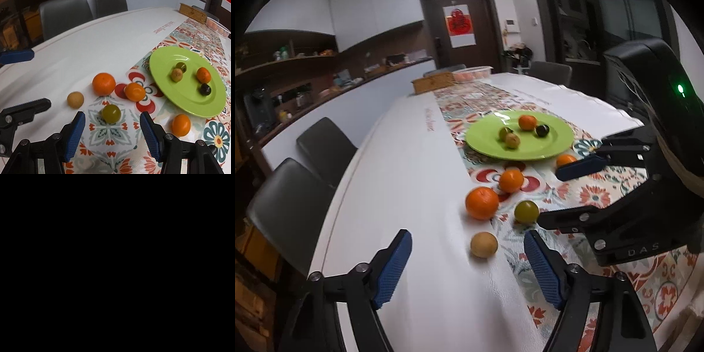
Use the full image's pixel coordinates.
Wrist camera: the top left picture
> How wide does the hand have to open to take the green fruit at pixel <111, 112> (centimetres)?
2.8 cm.
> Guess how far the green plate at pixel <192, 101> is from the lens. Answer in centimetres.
18.9 cm.
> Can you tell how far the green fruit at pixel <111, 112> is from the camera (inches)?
6.3 in.
